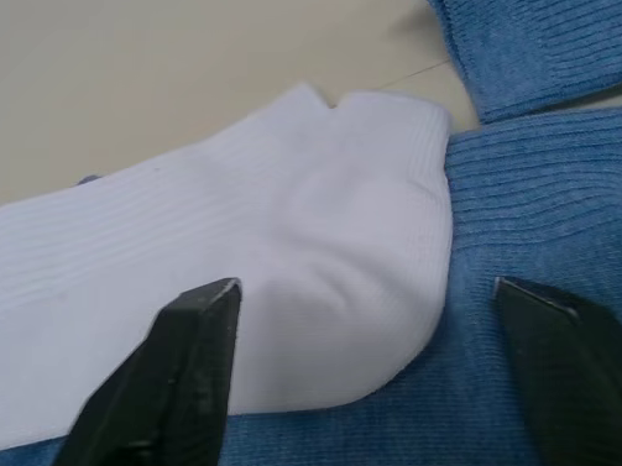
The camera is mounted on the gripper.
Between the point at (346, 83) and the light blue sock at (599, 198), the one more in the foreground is the light blue sock at (599, 198).
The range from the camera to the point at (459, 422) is 9 cm.
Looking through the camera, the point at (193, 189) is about 15 cm away.
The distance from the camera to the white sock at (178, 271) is 12 cm.
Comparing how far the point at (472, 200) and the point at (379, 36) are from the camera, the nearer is the point at (472, 200).
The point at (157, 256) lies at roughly 12 cm from the camera.
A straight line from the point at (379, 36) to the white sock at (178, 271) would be 10 cm long.
